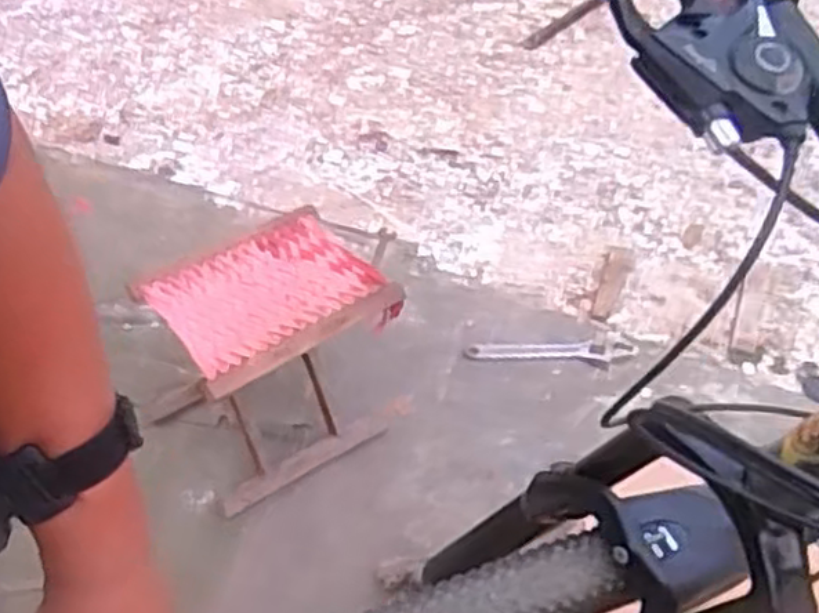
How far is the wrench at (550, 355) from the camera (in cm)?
158.2
